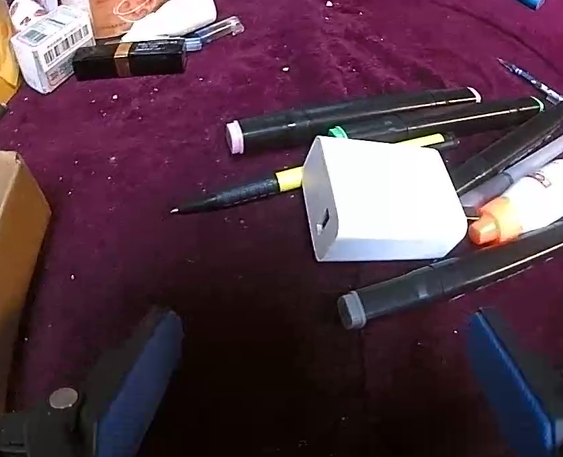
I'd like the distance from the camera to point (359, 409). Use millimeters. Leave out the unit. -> 138
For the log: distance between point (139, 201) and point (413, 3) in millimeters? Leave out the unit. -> 273
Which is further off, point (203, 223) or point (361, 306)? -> point (203, 223)
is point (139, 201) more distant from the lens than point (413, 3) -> no
